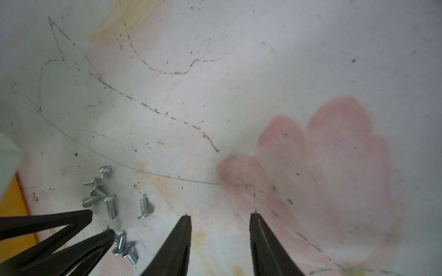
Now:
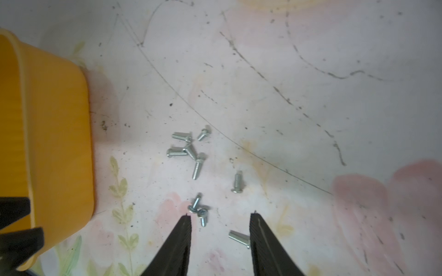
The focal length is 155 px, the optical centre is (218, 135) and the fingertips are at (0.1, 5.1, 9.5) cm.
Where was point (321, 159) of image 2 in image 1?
[200, 154]
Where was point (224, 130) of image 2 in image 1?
[121, 160]
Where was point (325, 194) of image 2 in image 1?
[215, 186]
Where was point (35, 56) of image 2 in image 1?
out of view
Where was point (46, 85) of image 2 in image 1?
out of view
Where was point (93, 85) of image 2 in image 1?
[17, 162]
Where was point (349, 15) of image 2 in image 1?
[170, 16]
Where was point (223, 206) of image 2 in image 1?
[145, 235]
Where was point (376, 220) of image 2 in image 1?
[263, 194]
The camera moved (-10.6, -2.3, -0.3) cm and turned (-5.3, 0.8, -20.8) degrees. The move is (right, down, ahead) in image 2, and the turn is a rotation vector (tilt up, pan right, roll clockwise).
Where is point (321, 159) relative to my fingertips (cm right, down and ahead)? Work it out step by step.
Same point in image 1: (200, 154)
Lens distortion: small
Corrected for the turn = (200, 154) rotated by (5.3, -0.8, 20.8) degrees = (195, 132)
Parallax in x = 195 − 321 = -126 px
Pixels from centre = 195 − 218 = -23 px
Depth = (focal length × move right − pixels from centre × move ahead) / parallax = (155 × (-10.6) − (-23) × (-0.3)) / (-126) = (-1643 − 6.9) / (-126) = -1649.9 / (-126) = 13.1 cm
Right of the camera = (x − centre x) × depth / focal length = (321 − 218) × 13.1 / 155 = 8.7 cm
Down from the camera = (y − centre y) × depth / focal length = (159 − 135) × 13.1 / 155 = 2.0 cm
Offset = (right, down, depth) − fingertips = (8.7, 2.0, 13.1) − (0.1, 5.1, 9.5) = (8.6, -3.1, 3.6) cm
Would the fingertips close on that exact spot? no
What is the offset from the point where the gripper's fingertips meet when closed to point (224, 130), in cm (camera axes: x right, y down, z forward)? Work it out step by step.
Same point in image 1: (121, 160)
Lens distortion: small
Corrected for the turn = (121, 160) rotated by (5.3, -0.8, 20.8) degrees = (118, 109)
Parallax in x = 118 − 224 = -106 px
Pixels from centre = 118 − 218 = -100 px
Depth = (focal length × move right − pixels from centre × move ahead) / parallax = (155 × (-10.6) − (-100) × (-0.3)) / (-106) = (-1643 − 30) / (-106) = -1673 / (-106) = 15.8 cm
Right of the camera = (x − centre x) × depth / focal length = (224 − 218) × 15.8 / 155 = 0.6 cm
Down from the camera = (y − centre y) × depth / focal length = (130 − 135) × 15.8 / 155 = -0.5 cm
Offset = (right, down, depth) − fingertips = (0.6, -0.5, 15.8) − (0.1, 5.1, 9.5) = (0.5, -5.6, 6.3) cm
Would the fingertips close on that exact spot? no
